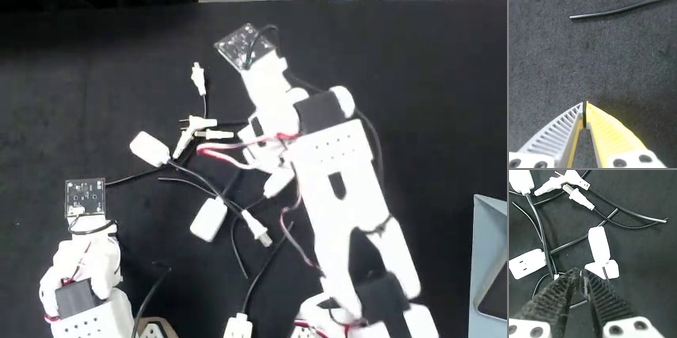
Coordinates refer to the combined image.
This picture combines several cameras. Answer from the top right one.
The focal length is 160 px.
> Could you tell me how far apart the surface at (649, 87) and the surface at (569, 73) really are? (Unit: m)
approx. 0.069 meters
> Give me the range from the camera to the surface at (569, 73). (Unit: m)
approx. 0.141 meters
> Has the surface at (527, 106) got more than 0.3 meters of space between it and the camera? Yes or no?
no
